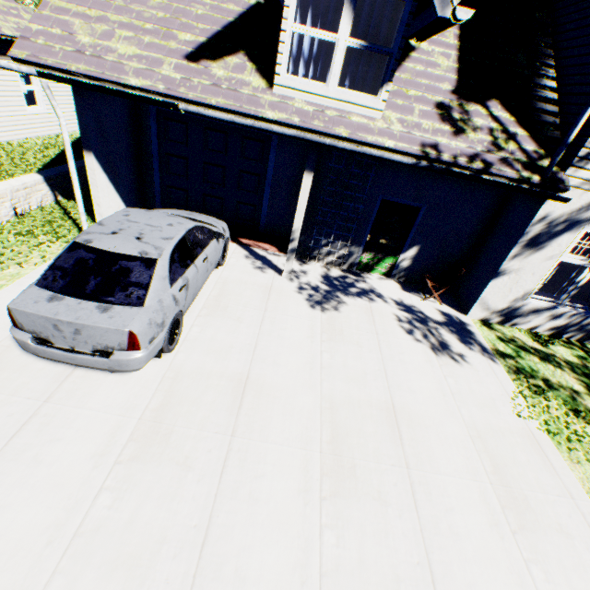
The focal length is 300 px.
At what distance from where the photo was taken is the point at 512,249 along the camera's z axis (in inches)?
266

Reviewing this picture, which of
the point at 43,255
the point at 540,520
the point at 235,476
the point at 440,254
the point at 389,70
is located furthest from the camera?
the point at 440,254

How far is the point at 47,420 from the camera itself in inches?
147

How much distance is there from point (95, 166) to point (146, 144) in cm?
201

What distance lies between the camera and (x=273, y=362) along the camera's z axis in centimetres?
524

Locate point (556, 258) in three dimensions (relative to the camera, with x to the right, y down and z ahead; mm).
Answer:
(6008, -837, 6781)

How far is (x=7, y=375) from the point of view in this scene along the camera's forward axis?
4.09 meters

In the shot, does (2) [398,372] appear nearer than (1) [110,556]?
No

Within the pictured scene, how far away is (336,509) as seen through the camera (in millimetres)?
3570

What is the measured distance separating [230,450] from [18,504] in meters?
2.16

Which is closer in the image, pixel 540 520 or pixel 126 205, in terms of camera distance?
pixel 540 520

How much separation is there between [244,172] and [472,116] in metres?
5.75

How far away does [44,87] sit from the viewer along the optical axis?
17.5 feet

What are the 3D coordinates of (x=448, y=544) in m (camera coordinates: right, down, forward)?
(1.83, 2.97, 3.51)

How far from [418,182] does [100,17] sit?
7376 millimetres

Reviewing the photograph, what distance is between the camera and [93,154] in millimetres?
6766

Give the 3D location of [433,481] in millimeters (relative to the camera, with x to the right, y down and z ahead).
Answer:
(1922, 2586, 4086)

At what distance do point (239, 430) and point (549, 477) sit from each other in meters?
4.77

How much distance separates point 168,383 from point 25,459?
1684 millimetres

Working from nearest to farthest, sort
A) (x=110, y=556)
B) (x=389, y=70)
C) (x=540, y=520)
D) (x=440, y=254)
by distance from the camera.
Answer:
1. (x=110, y=556)
2. (x=540, y=520)
3. (x=389, y=70)
4. (x=440, y=254)

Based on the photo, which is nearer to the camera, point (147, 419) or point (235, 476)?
point (235, 476)

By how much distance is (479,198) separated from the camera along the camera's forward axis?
7.36 m

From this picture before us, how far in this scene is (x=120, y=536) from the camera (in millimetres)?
2986
